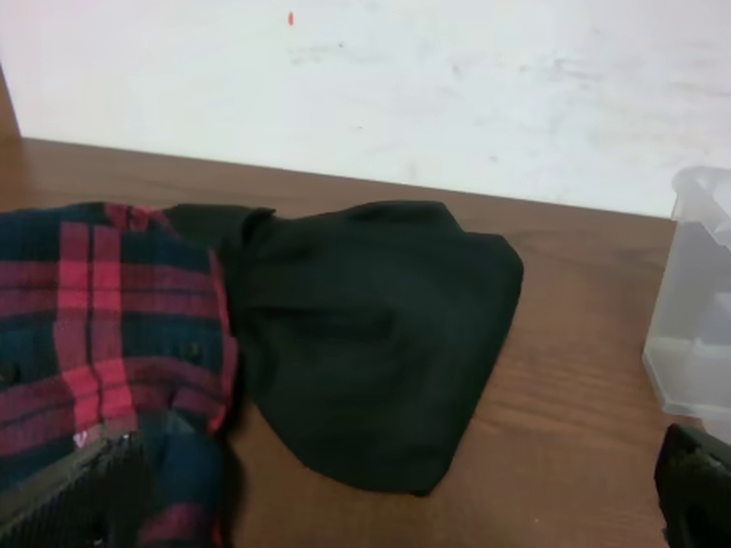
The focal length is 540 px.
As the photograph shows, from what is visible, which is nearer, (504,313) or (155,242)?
(155,242)

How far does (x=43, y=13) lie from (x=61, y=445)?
55.5 cm

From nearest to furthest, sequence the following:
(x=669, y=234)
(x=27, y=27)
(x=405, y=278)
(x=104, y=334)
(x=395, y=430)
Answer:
(x=104, y=334)
(x=395, y=430)
(x=405, y=278)
(x=669, y=234)
(x=27, y=27)

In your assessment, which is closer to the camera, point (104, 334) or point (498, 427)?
point (104, 334)

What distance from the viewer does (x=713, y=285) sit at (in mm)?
282

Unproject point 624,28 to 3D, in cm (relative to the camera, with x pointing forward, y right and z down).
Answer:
(48.9, 24.6, -23.3)

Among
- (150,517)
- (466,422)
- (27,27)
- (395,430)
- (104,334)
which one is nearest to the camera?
(150,517)

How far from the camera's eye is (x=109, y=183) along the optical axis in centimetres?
58.1

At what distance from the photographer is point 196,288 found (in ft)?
0.979

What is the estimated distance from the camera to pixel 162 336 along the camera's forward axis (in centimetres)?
26.9

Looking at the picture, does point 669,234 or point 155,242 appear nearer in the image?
point 155,242

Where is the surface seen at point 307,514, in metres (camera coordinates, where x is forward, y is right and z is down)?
(0.267, -0.029, 0.119)

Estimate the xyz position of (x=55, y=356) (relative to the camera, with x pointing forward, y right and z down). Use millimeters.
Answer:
(249, -141, 37)

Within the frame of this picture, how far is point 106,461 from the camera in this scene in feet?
0.280

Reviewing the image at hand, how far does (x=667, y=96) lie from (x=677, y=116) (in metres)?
0.024

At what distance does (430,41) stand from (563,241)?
0.241 meters

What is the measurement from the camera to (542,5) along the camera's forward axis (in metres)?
0.493

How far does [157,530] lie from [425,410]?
0.142m

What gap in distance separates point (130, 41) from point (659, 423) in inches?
24.58

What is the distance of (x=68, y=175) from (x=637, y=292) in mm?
593

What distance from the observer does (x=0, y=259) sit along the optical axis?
0.261 metres

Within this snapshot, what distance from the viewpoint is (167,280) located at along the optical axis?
0.956ft

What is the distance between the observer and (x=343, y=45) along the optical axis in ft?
1.802
